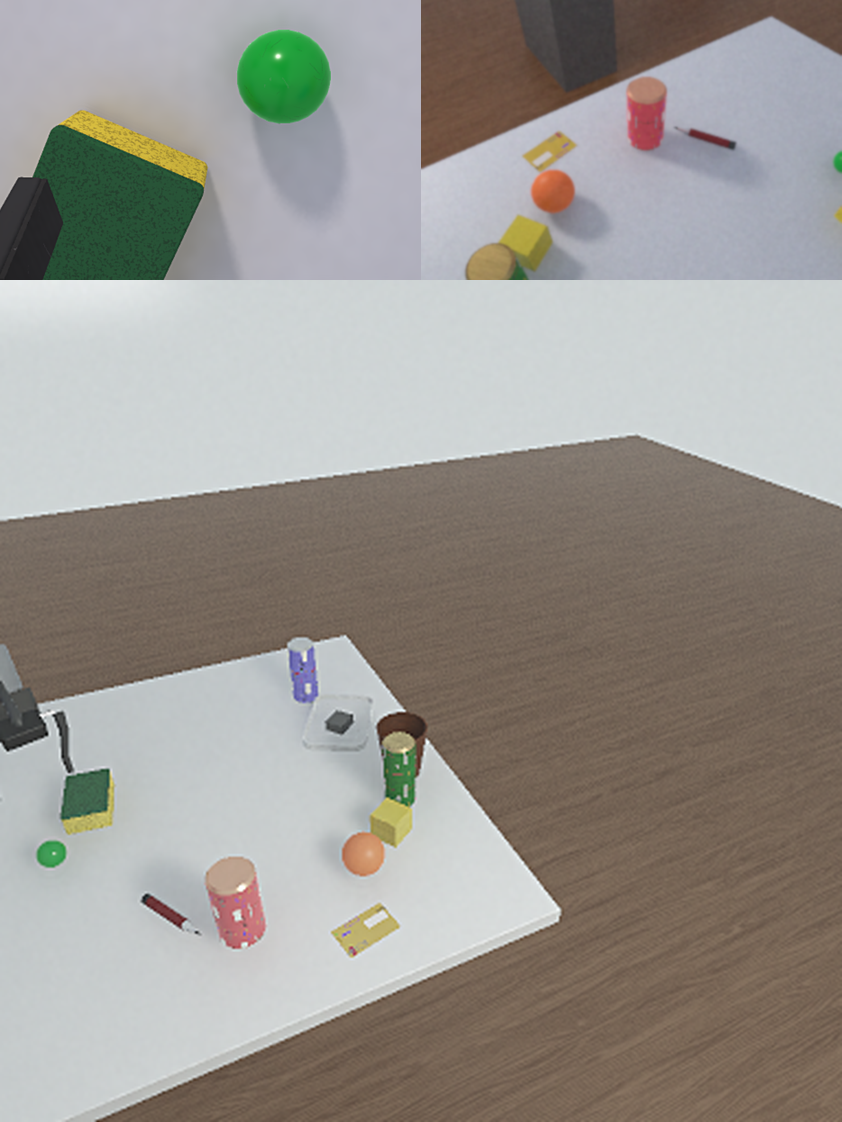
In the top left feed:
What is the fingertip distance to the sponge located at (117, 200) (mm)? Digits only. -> 122
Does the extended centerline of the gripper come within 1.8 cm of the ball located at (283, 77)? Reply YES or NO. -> NO.
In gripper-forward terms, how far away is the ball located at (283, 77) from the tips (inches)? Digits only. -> 3.8
